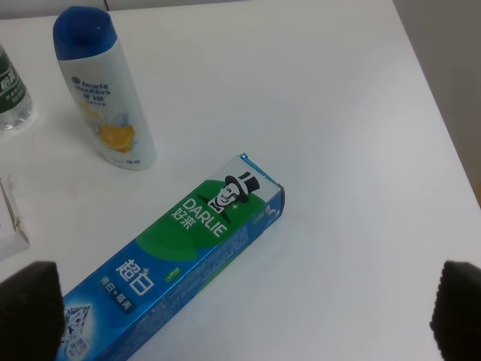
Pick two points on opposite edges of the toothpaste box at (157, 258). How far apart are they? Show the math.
Real span ≈ 6.9 cm
Opposite edges: (138, 235), (190, 299)
Span in the image = √((190 - 138)² + (299 - 235)²) = 82 px
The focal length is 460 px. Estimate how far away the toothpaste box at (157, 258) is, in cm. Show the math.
Distance = focal length · real span / span in the image = 460 · 6.9 / 82 = 38.7 cm
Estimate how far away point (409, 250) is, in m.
0.413
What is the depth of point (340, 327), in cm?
37.4
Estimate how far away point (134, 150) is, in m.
0.452
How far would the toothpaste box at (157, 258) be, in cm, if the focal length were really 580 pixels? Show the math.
Distance = focal length · real span / span in the image = 580 · 6.9 / 82 = 48.8 cm
